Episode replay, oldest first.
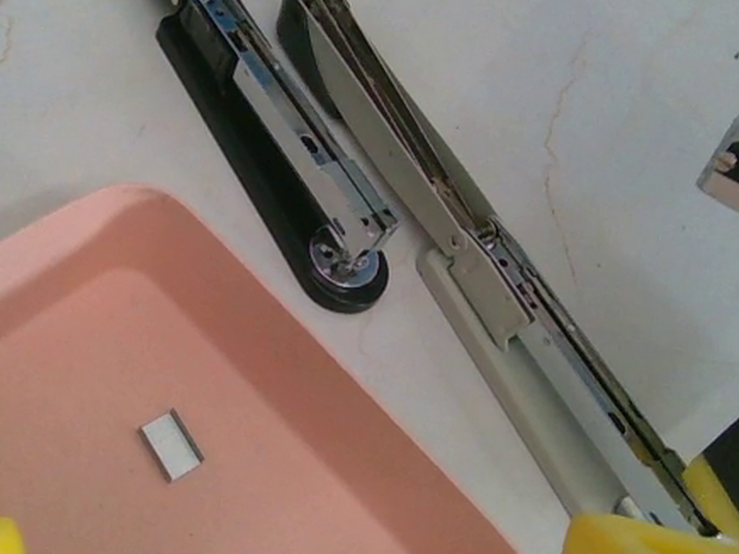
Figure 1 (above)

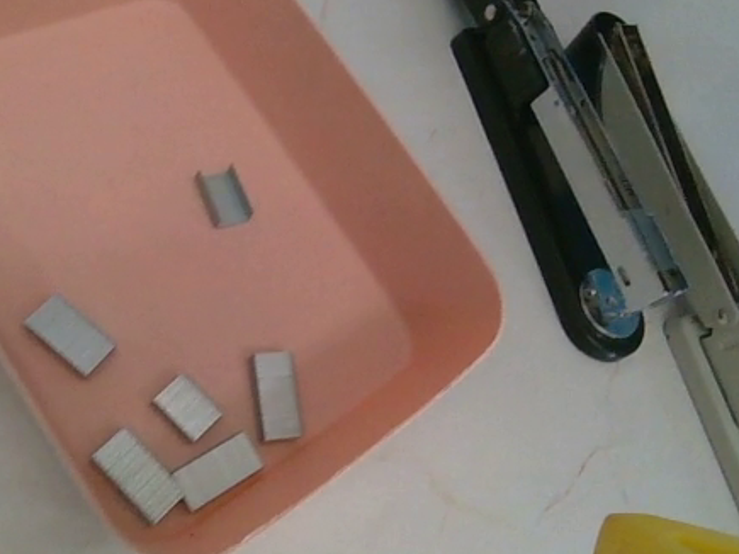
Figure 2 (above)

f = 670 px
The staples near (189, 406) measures 17 millimeters across.
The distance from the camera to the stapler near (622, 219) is 243 millimeters.
